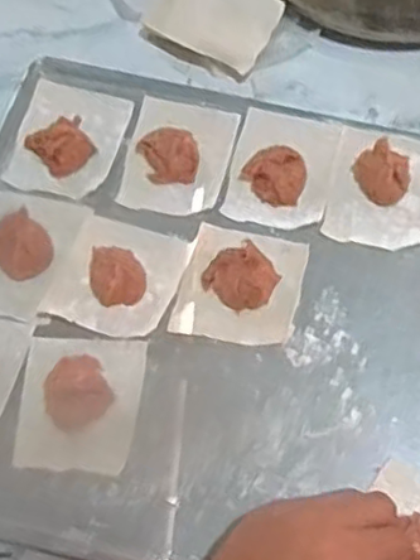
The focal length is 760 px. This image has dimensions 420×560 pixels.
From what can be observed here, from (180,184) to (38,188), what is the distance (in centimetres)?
10.0

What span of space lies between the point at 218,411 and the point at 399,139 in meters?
0.231

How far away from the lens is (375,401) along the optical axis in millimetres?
462

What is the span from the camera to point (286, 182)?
0.520 metres

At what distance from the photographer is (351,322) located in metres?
0.487

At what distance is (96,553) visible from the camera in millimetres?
439

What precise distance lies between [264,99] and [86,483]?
30.2 centimetres

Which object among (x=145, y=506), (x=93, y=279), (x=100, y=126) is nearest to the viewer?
(x=145, y=506)

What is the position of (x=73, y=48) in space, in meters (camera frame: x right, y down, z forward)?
(-0.100, -0.174, 0.604)

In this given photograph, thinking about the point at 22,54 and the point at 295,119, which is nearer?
the point at 295,119

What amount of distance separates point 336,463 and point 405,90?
0.283m

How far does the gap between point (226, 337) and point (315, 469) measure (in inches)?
4.04

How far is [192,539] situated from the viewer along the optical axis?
1.437 ft

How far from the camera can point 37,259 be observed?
0.517 m

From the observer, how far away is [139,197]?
537 millimetres

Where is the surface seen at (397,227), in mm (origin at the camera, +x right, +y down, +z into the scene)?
(128, -36, 510)

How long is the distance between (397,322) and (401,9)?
22.2 cm

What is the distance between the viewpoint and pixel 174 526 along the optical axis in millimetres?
443

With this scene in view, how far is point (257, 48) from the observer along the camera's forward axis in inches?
22.68

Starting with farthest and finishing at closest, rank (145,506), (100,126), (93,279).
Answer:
1. (100,126)
2. (93,279)
3. (145,506)

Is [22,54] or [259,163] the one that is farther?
[22,54]

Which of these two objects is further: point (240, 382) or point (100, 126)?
point (100, 126)

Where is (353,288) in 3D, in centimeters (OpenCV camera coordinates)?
(9.5, 0.5, 49.7)
